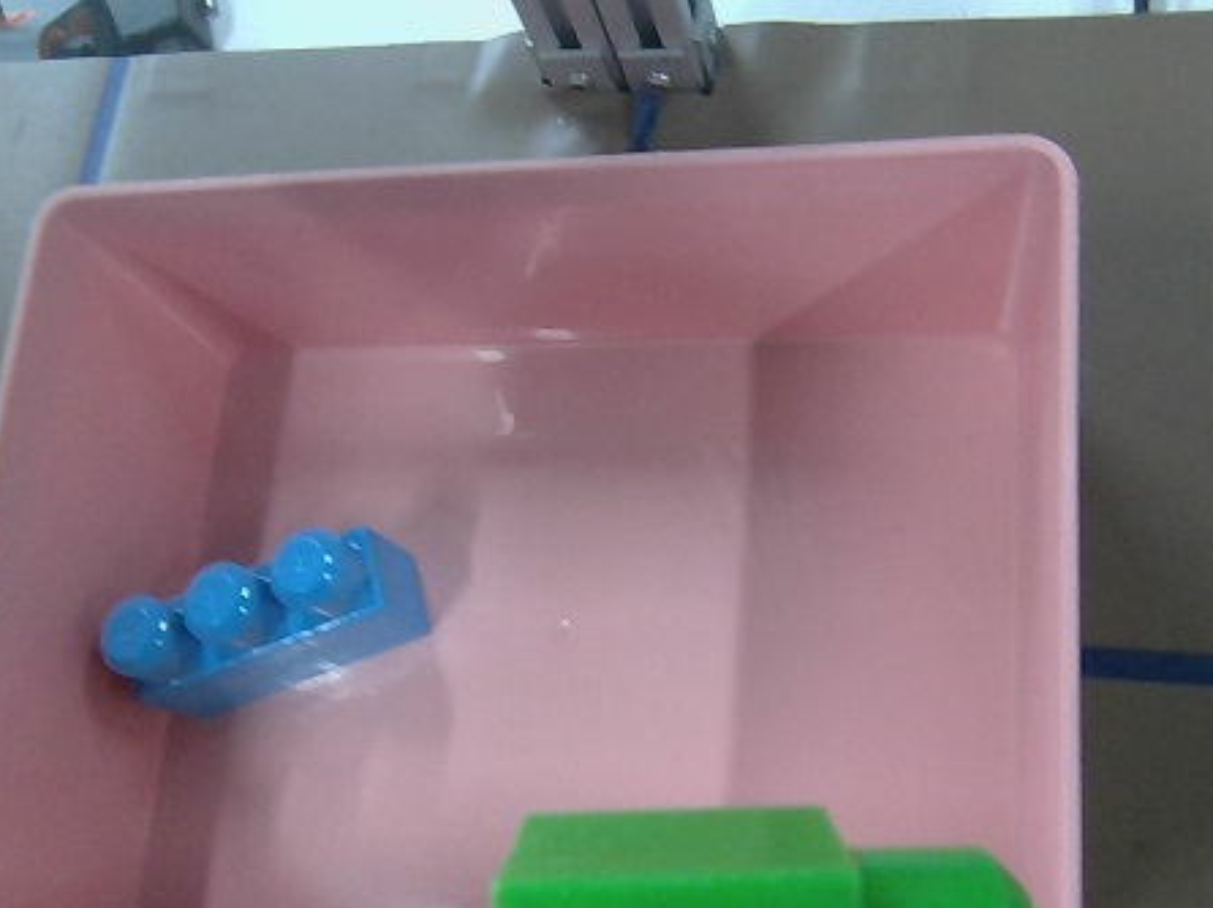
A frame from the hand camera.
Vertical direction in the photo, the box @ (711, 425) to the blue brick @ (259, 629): down.
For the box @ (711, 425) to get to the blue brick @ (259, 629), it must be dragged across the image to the left.
